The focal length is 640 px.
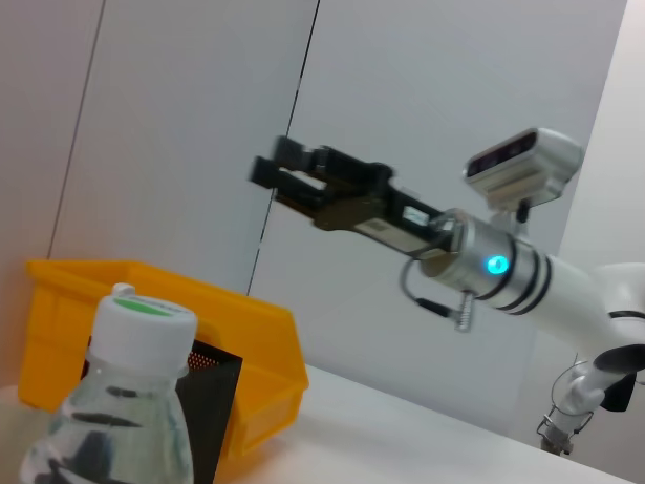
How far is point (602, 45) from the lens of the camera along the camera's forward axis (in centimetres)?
80.9

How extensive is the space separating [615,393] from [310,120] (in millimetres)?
1478

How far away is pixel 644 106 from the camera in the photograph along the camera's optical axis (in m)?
2.377

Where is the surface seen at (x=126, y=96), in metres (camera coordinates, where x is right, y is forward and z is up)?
(-0.188, 0.617, 0.140)

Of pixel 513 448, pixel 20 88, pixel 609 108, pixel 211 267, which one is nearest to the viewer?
pixel 20 88

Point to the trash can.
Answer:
(90, 298)

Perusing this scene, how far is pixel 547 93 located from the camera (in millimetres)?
828

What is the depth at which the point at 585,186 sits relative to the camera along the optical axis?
247.2 centimetres

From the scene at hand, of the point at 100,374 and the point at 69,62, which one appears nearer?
the point at 100,374

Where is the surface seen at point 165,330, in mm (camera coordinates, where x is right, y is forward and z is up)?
(-48, 196, -27)

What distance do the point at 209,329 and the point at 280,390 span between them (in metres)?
0.143

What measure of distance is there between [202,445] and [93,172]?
308 millimetres

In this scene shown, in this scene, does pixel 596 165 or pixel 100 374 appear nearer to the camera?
pixel 100 374

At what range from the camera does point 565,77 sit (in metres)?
0.821

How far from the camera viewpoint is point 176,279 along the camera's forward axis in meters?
0.630

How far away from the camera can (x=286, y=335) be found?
585mm

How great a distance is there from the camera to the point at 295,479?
1.727 ft

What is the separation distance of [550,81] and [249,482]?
618mm
